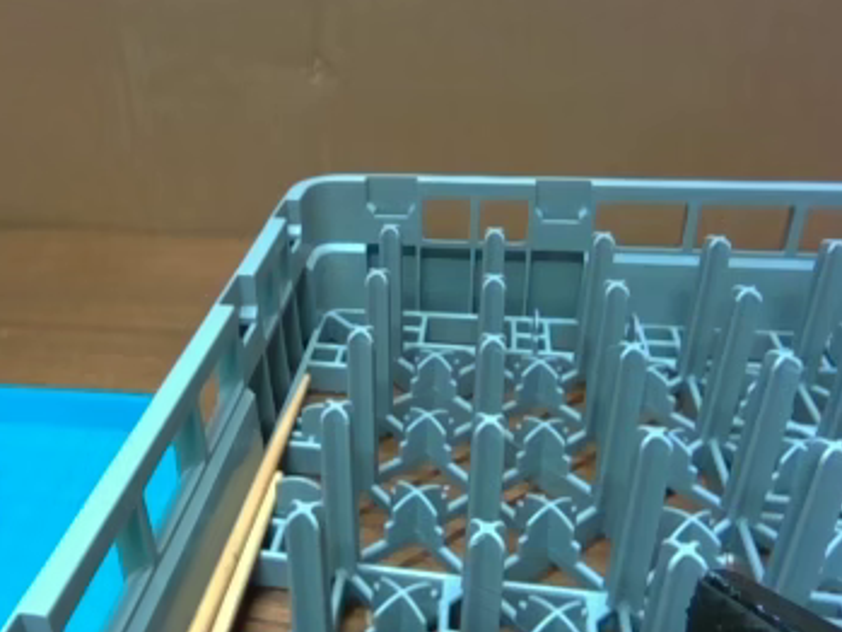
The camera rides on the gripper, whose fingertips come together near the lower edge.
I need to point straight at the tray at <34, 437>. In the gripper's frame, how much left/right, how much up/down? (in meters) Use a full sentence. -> To line the gripper up with the tray at <34, 437> in its own frame, it should move 0.149 meters left and 0.159 meters down.
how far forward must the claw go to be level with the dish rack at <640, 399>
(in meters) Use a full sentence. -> Only counting the approach direction, the dish rack at <640, 399> is forward of the fingertip plane by 0.187 meters.
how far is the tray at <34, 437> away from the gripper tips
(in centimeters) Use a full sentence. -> Distance from the claw tips to the tray at <34, 437> is estimated at 35.7 centimeters.
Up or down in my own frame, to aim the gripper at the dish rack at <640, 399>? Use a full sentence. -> In gripper coordinates, the vertical direction toward the dish rack at <640, 399> is down.
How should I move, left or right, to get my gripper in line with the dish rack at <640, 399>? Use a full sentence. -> Aligning the TCP with the dish rack at <640, 399> requires a shift to the right.
